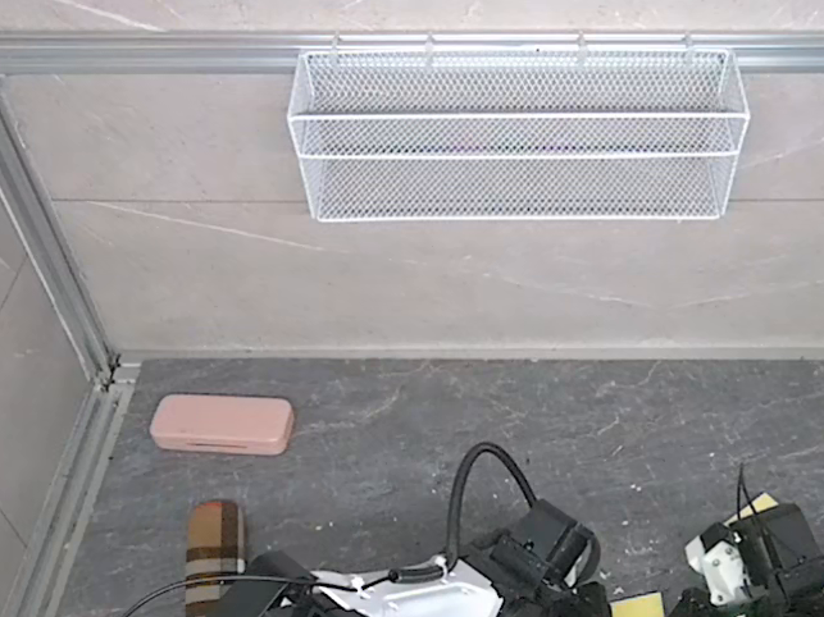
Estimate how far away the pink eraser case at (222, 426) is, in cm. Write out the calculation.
Real span ≈ 17.5 cm
Endpoints: (150, 426), (294, 426)
Span in the image = 294 − 150 = 144 px
Focal length ≈ 930 px
Depth = focal length × real span ÷ span in the image = 930 × 17.5 ÷ 144 = 113.0 cm
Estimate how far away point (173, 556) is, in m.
1.036
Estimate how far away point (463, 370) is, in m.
1.220
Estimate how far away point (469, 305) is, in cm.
120.8
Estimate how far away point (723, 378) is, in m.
1.215
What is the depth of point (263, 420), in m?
1.143
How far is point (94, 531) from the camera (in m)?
1.064
